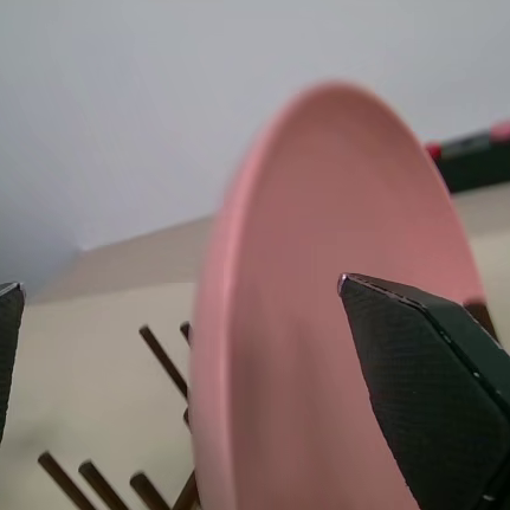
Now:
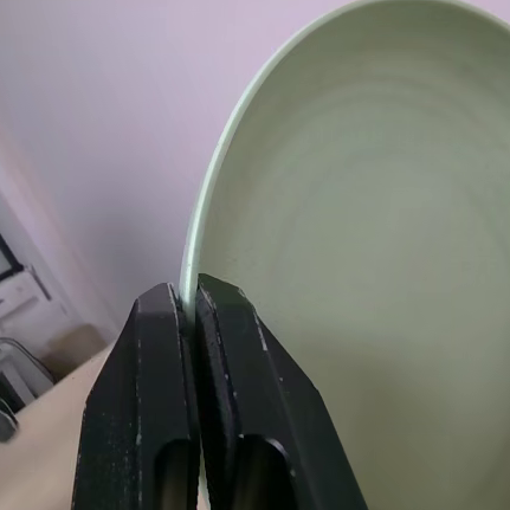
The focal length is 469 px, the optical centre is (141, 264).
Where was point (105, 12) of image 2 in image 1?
out of view
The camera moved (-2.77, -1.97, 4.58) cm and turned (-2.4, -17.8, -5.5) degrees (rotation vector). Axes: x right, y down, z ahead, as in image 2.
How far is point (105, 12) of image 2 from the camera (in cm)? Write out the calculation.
Match in image 1: out of view, so can't triangulate
Depth by eye ≈ 86.2 cm
